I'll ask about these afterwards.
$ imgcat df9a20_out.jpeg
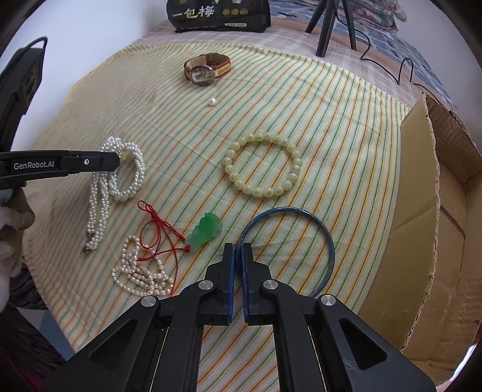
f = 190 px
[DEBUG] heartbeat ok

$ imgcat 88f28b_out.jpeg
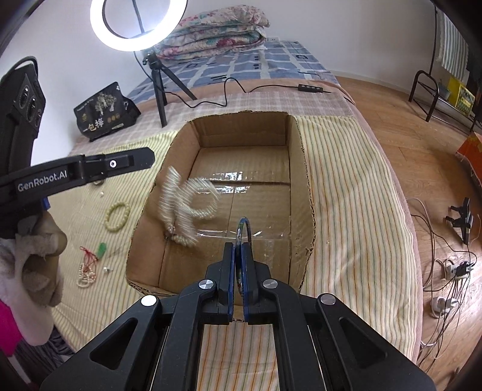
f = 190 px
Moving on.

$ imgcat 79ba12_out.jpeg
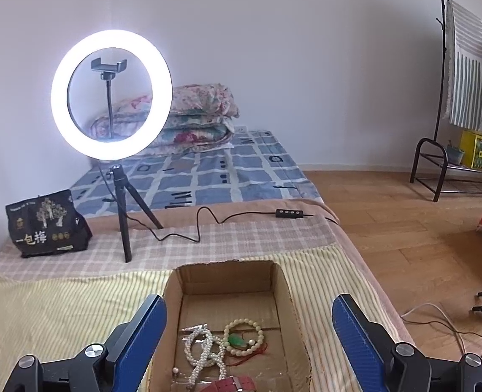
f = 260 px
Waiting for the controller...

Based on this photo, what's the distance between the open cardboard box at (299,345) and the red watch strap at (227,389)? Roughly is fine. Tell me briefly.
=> Around 103 mm, point to point.
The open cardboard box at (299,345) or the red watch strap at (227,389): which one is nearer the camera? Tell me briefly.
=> The red watch strap is in front.
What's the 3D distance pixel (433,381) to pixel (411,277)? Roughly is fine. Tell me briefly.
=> I'd say 1030 mm.
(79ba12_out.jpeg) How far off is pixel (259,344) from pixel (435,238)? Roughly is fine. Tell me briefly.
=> Around 1219 mm, point to point.
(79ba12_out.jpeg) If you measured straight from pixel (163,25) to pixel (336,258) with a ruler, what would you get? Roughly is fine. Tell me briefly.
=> I'd say 1657 mm.
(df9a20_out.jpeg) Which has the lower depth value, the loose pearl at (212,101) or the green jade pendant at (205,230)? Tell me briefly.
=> The green jade pendant, by the look of it.
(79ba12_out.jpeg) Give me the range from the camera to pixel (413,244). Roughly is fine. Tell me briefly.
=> I'd say 1013 mm.
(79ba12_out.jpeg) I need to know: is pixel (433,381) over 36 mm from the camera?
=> Yes
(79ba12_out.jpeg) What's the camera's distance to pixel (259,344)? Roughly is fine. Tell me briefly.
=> About 314 mm.
